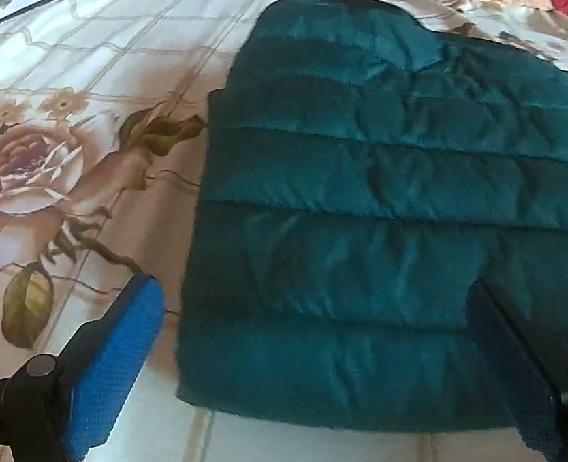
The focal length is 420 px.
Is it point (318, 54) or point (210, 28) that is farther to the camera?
point (210, 28)

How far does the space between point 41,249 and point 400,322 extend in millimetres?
222

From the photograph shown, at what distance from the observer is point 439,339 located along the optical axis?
152 mm

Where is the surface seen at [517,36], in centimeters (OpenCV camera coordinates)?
(34.0, -27.5, 49.2)

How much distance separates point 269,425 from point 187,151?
0.20 meters

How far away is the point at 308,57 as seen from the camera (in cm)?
22.2

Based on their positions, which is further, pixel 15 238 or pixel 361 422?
pixel 15 238

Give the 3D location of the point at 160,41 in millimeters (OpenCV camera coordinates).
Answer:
(-145, -210, 428)

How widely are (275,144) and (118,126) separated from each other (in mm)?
196

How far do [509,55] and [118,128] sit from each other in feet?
1.01

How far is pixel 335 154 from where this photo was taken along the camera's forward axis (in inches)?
7.22

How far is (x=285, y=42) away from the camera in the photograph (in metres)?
0.23

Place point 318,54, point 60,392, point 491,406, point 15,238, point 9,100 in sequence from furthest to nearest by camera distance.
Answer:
point 9,100, point 15,238, point 318,54, point 491,406, point 60,392

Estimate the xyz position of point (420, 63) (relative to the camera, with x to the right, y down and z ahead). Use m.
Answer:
(0.083, -0.101, 0.232)

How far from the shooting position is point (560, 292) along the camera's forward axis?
0.14 metres

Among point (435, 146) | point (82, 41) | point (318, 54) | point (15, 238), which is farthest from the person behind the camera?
point (82, 41)

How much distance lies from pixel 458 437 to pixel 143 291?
16.5cm

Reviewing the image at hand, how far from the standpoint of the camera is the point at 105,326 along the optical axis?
8.9 cm

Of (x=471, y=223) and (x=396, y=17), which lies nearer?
(x=471, y=223)

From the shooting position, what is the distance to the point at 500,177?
167 mm

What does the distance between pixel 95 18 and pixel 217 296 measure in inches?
19.61

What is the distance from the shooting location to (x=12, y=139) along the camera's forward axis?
31.4cm

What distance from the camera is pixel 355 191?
17.4 cm
